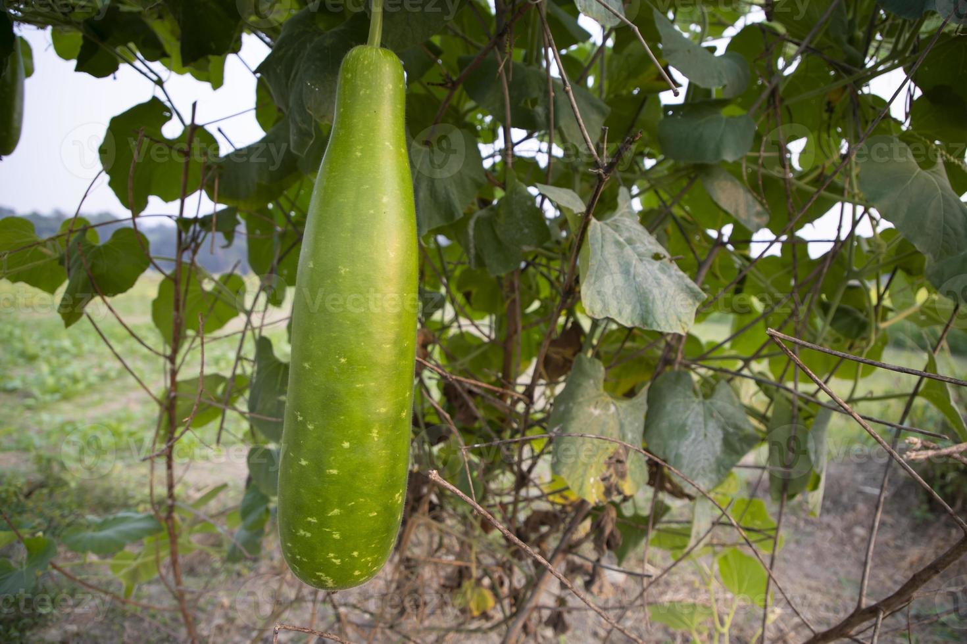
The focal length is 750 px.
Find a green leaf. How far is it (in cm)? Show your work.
Location: (600, 420)
Opposite edges: (582, 354), (607, 499)
Size in the image = √((607 − 582)² + (499 − 354)²) = 147 px
Physical size ≈ 16.3 cm
Depth = focal length × physical size ÷ size in the image = 750 × 16.3 ÷ 147 = 83.2 cm
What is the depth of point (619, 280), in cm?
68.0
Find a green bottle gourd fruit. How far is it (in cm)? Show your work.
Location: (352, 338)
Opposite edges: (333, 589), (375, 48)
Size in the image = √((375 − 333)² + (589 − 48)²) = 543 px
Physical size ≈ 40.3 cm
Depth = focal length × physical size ÷ size in the image = 750 × 40.3 ÷ 543 = 55.7 cm
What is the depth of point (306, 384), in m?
0.555
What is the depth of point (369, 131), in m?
0.562
